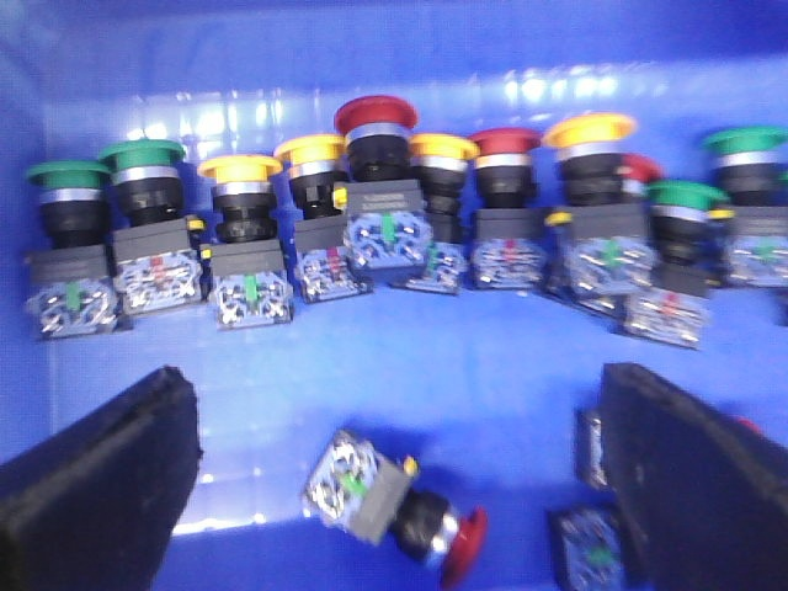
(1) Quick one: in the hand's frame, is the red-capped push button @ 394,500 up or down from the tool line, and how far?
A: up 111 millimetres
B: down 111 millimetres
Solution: B
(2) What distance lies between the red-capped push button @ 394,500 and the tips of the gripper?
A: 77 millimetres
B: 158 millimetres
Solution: B
